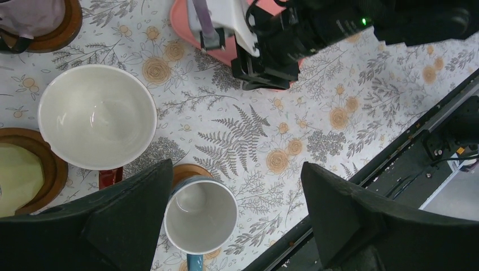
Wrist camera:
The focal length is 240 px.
<question>Which way to the light blue cup from the tool tip, left or right?</question>
<answer>left</answer>
<question>How far in front of the end effector tip, along its axis, is the light blue cup in cm? Roughly is fine.</question>
<answer>5 cm</answer>
